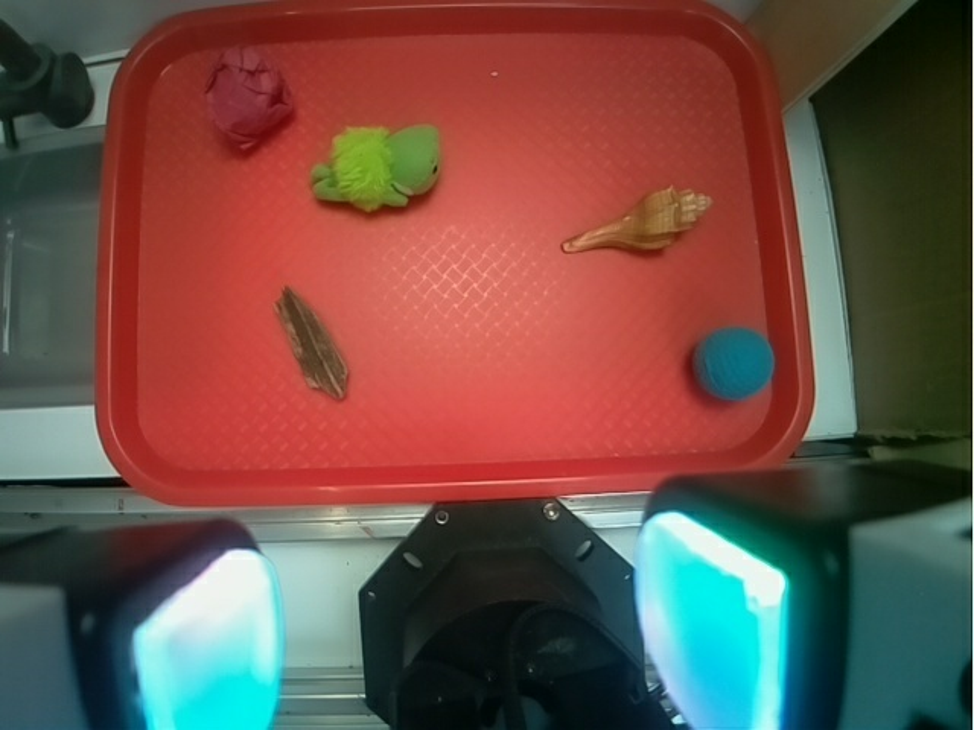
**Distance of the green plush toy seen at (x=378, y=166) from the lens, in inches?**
Approximately 10.2 in.

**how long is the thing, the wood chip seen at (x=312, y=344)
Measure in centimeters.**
7.1 cm.

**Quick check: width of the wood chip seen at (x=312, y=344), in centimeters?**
2.4 cm, roughly.

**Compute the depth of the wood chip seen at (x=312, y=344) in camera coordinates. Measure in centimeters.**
Somewhere near 27.8 cm.

